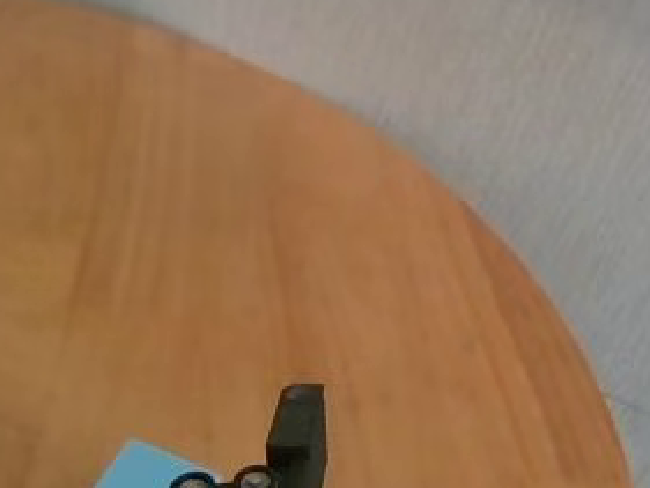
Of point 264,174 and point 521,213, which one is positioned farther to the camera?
point 521,213

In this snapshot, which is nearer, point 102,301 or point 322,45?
point 102,301

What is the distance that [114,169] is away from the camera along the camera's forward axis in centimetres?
45.6

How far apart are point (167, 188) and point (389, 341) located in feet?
0.443

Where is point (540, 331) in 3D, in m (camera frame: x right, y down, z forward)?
(0.104, 0.042, 0.438)

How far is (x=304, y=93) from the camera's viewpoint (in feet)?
1.900

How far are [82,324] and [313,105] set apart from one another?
0.250 metres

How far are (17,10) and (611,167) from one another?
0.369 metres

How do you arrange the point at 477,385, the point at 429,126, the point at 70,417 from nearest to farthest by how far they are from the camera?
the point at 70,417
the point at 477,385
the point at 429,126

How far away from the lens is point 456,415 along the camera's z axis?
1.239ft

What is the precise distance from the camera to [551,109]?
52.8 centimetres

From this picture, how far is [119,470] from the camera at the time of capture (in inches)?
10.97

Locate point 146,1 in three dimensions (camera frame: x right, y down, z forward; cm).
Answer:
(-11.5, -15.9, 60.4)

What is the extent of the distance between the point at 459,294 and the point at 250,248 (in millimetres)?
102

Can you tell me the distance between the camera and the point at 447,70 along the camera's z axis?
0.544 meters

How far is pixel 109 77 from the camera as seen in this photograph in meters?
0.529

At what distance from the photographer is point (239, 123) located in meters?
0.527

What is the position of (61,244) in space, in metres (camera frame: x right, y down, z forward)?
(-0.110, -0.001, 0.403)

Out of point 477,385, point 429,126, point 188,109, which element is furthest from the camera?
point 429,126

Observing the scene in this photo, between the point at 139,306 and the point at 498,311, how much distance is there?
0.169 meters

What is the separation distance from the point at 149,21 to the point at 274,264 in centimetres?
25.4

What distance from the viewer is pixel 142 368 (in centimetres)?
35.6

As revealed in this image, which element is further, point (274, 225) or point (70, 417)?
point (274, 225)
